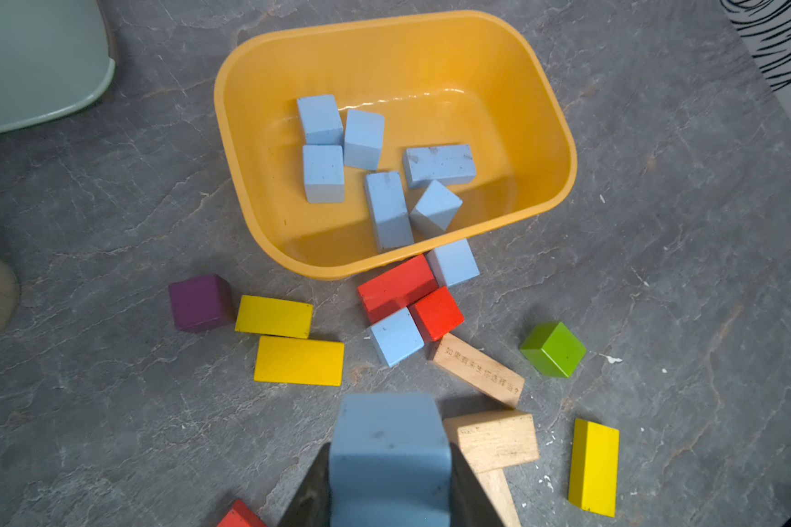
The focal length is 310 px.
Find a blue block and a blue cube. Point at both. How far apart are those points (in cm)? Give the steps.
Blue block: at (389, 466), depth ≈ 7.4 cm
Blue cube: at (365, 124), depth ≈ 24.2 cm
Gap in the image plane ≈ 15.7 cm
Depth gap = 24.2 − 7.4 = 16.8 cm
Total distance = √(gap in the image plane² + depth gap²) = √(15.7² + 16.8²) = 23.0 cm
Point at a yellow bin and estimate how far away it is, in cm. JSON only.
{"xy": [447, 71], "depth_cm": 28.2}
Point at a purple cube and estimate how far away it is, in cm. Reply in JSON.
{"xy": [201, 297], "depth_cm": 19.8}
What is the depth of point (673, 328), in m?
0.299
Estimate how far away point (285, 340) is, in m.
0.218
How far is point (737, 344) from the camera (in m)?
0.310
